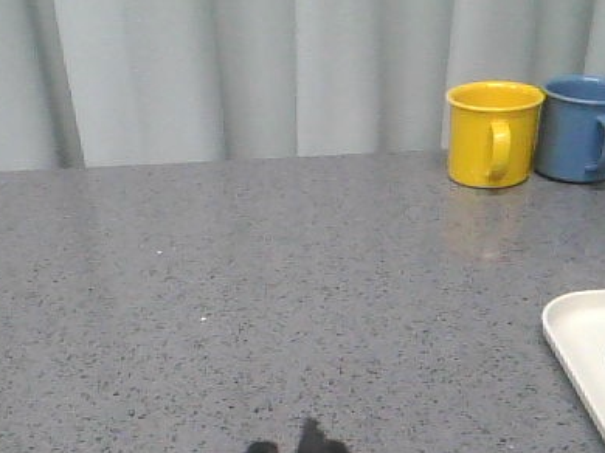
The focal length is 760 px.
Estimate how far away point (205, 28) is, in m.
0.657
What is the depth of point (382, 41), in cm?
67.3
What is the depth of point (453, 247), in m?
0.538
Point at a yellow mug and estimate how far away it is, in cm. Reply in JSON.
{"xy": [494, 112], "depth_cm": 58.2}
